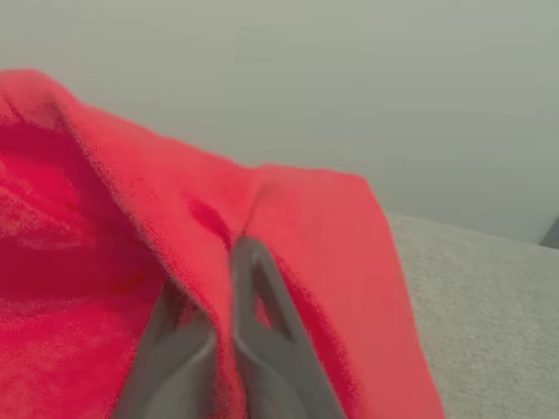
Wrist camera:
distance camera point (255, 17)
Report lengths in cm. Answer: About 55.2 cm from the camera.
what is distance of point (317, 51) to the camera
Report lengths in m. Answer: Its depth is about 0.567 m.
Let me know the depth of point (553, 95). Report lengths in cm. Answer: Roughly 57.6 cm.
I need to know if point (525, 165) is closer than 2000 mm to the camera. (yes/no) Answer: yes
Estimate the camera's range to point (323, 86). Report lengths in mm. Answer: That's 590 mm.
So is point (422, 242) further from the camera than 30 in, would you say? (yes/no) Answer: no
